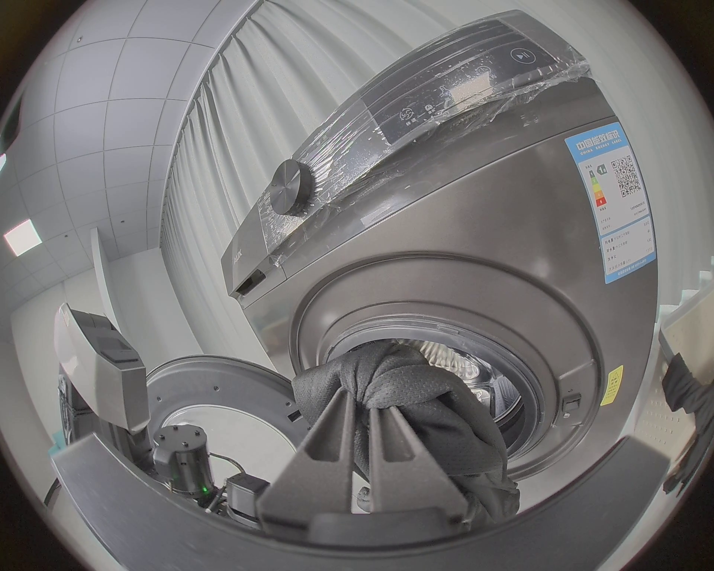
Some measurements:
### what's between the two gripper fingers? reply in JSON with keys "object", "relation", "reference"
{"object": "dark grey cloth", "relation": "between", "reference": "gripper fingers"}

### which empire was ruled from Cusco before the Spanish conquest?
The Inca Empire was ruled from Cusco.

### What's the distance from my viewpoint to the surface at [304, 318]? A rough figure will do. Spell it out.
twenty-eight centimetres

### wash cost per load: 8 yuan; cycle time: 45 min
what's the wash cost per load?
The wash cost is 8 yuan per load.

### depth of the surface at [349, 300]
A rough figure will do. Spell it out.
twenty-three centimetres

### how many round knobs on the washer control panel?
One

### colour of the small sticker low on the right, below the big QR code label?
Yellow

### Tell me the distance from the viewpoint to the surface at [294, 436]. A rough figure will do. Spell it out.
thirty centimetres

### Let me know the depth of the garment located at [423, 394]. A rough figure will do. Spell it out.
seven centimetres

